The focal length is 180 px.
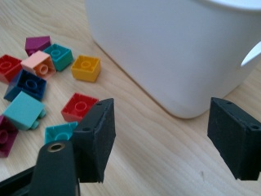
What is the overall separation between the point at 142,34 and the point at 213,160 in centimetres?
16.2

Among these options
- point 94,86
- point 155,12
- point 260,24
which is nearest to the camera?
point 260,24

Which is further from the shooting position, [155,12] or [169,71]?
[169,71]

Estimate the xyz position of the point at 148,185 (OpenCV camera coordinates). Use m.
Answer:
(0.018, 0.088, 0.177)

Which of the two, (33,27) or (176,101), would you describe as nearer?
(176,101)

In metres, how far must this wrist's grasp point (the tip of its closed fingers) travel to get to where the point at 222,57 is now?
0.074

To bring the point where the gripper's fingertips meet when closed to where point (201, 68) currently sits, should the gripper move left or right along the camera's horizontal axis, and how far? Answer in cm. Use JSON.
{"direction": "right", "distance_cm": 4.3}

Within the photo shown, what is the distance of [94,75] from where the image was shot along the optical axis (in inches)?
10.14

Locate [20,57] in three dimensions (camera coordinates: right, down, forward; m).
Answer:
(-0.172, -0.063, 0.294)

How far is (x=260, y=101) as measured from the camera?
9.90 inches

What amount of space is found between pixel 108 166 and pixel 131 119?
0.064 metres

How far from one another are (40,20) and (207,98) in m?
0.355

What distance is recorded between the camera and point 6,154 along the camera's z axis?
19.3cm

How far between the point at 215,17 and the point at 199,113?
0.136 m

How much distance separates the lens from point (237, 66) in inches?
6.04

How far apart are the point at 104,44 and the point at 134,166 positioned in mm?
189

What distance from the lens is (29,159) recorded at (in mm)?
193

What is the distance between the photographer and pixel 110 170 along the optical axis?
0.187m

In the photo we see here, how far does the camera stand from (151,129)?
21.8 centimetres

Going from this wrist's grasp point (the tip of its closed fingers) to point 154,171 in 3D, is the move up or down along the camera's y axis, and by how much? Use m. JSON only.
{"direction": "down", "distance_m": 0.072}

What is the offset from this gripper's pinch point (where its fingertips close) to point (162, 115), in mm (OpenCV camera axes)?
(23, 17, 120)

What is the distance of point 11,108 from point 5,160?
2.09 inches

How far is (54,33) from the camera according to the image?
0.339 metres

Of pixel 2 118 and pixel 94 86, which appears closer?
pixel 2 118

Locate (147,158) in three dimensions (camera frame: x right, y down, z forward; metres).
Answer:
(0.019, 0.067, 0.195)

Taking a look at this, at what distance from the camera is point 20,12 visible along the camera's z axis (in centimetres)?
38.4

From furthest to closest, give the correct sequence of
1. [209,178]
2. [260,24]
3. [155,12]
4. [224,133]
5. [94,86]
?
[94,86]
[209,178]
[155,12]
[260,24]
[224,133]
